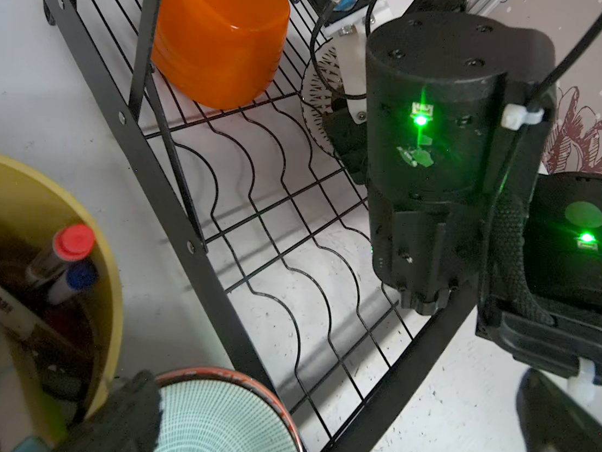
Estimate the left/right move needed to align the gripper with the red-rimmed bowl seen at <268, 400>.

3.4 cm left

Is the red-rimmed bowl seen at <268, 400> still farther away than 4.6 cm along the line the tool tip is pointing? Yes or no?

yes

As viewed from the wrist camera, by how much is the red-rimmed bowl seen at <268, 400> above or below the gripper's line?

9.7 cm down

